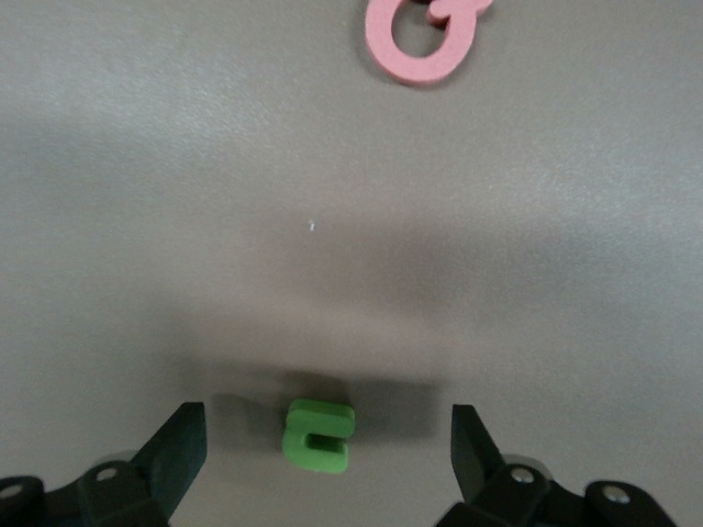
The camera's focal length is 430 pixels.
- How far to the side of the end effector does the green letter at 320,434 lie? A rough figure will do.
- 2mm to the left
- I'm aiming for the pink letter at 423,38: left or right from here?
- right
- How big a vertical shift, in the gripper frame, aims the gripper at the pink letter at 423,38? A rough figure will do.
- 137mm up
